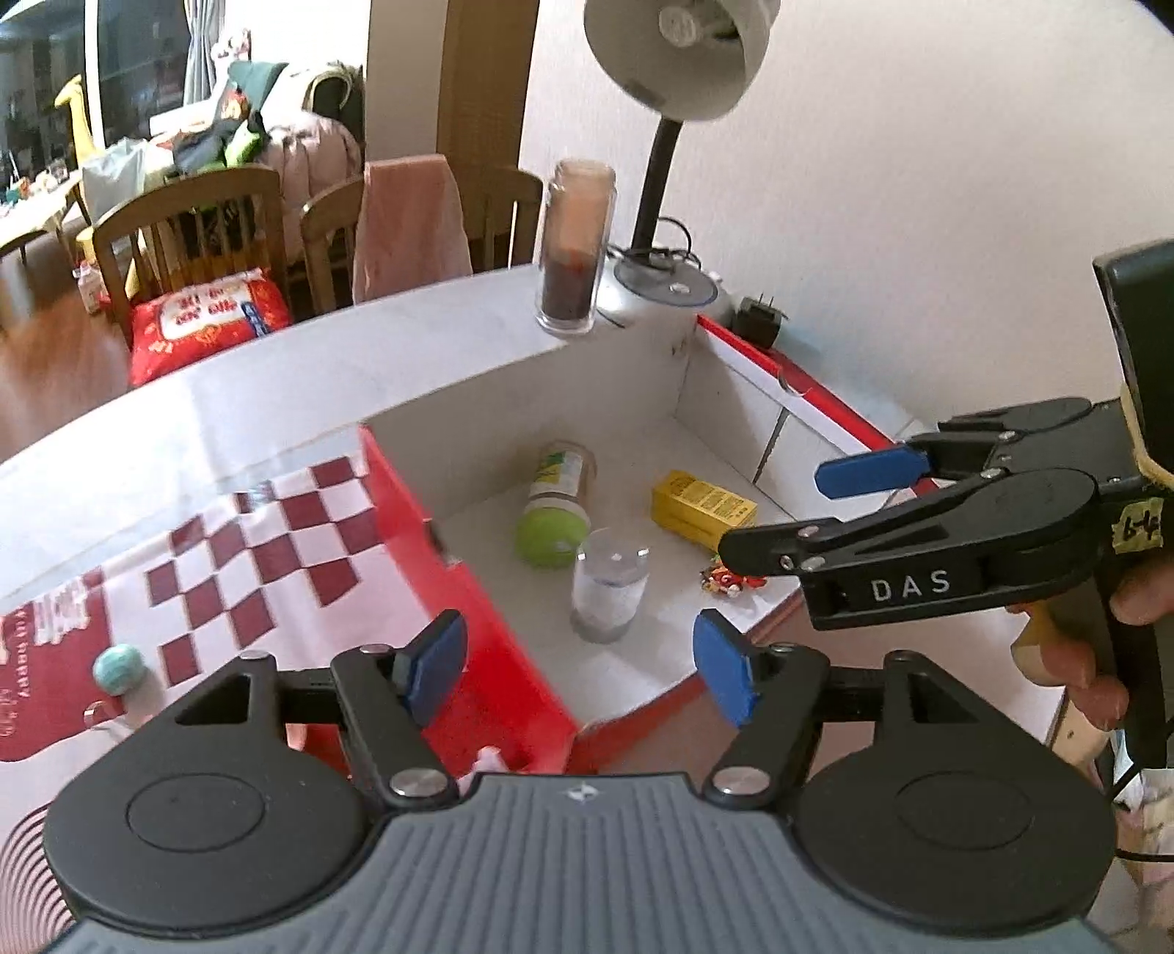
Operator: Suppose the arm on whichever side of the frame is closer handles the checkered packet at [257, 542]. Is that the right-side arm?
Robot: no
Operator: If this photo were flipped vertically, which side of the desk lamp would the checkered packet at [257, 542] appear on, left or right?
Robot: left
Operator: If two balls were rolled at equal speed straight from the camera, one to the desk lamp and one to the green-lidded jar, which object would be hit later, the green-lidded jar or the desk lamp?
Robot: the desk lamp
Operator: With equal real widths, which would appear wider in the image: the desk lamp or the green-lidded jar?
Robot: the green-lidded jar
